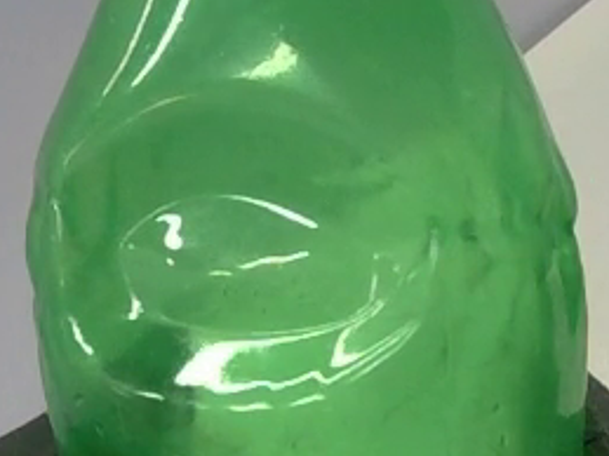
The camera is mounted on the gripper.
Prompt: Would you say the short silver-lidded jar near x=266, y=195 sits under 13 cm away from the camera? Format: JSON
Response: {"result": null}

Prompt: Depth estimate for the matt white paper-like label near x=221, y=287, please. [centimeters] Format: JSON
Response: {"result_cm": null}

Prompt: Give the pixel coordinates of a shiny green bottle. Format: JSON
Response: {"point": [311, 311]}

